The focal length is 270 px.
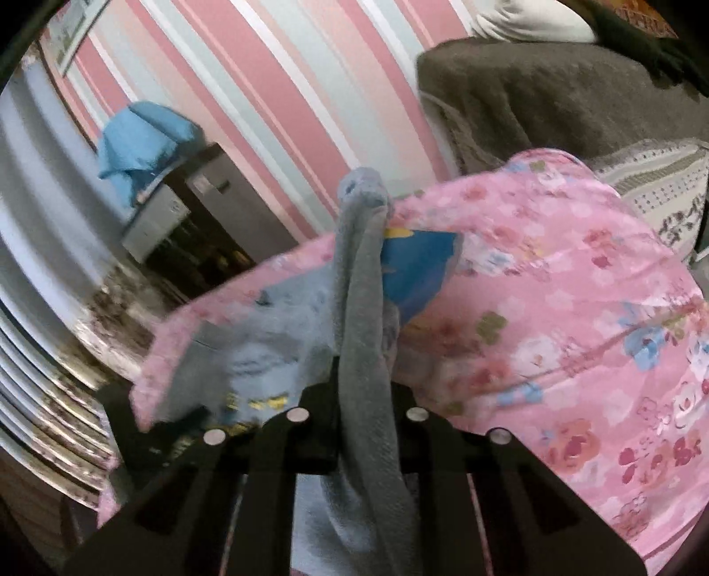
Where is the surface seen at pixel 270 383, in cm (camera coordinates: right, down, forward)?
(-8.2, 9.0, 24.5)

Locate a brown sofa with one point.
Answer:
[554, 93]

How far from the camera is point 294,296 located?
32.3 cm

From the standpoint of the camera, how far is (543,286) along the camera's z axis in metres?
0.193

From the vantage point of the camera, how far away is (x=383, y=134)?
0.736 metres

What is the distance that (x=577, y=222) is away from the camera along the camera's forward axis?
208 millimetres

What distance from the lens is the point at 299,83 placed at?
2.030 ft

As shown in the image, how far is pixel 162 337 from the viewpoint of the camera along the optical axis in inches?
23.62

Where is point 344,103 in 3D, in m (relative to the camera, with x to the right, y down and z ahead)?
(-0.029, -0.554, 0.667)

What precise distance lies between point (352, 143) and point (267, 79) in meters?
0.345

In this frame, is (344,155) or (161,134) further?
(344,155)

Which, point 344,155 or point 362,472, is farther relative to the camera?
point 344,155

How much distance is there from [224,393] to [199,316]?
1.106ft

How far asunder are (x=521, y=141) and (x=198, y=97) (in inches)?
36.24

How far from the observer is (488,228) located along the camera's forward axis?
0.273m

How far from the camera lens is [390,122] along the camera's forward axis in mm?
705

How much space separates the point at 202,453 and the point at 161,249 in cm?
83.2

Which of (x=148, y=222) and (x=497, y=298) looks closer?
(x=497, y=298)
